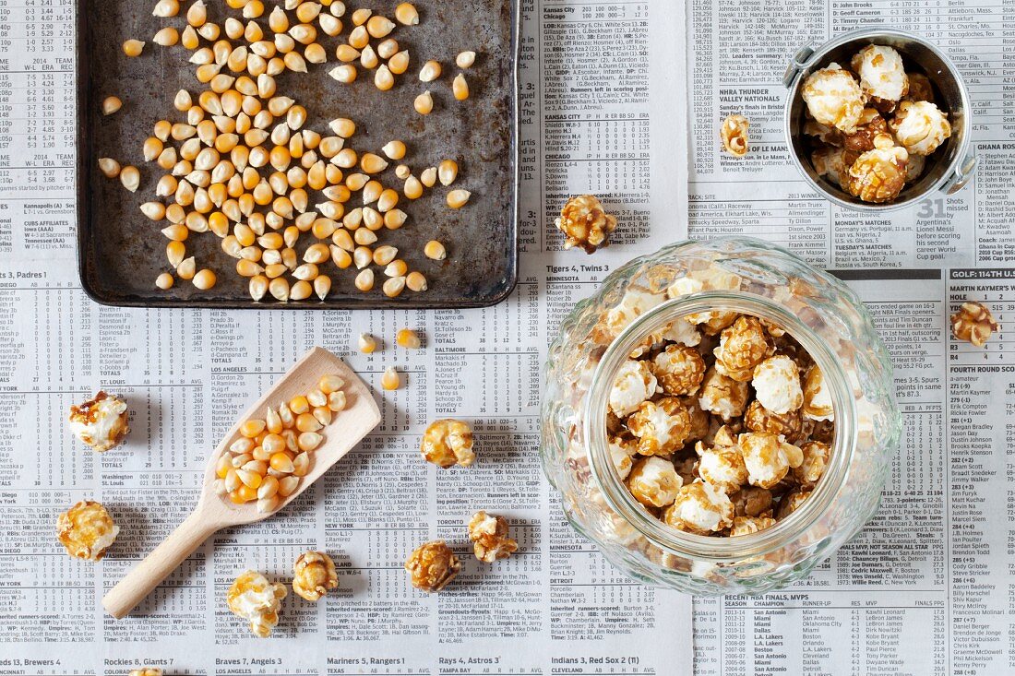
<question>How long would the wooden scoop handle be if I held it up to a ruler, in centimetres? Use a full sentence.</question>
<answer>Lengthwise, the wooden scoop handle comes in at around 5.7 centimetres.</answer>
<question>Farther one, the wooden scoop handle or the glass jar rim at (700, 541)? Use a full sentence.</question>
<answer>When the wooden scoop handle and the glass jar rim at (700, 541) are compared by camera distance, the farther is the wooden scoop handle.</answer>
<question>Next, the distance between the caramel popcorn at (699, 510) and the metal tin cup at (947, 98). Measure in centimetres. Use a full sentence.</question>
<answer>A straight line from the caramel popcorn at (699, 510) to the metal tin cup at (947, 98) would be 19.7 centimetres long.</answer>
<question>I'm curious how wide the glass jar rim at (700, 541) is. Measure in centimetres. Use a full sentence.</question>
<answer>The breadth of the glass jar rim at (700, 541) is about 9.4 centimetres.</answer>
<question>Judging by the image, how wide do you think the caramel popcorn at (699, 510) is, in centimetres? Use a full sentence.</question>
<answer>The caramel popcorn at (699, 510) is approximately 2.5 centimetres in width.</answer>
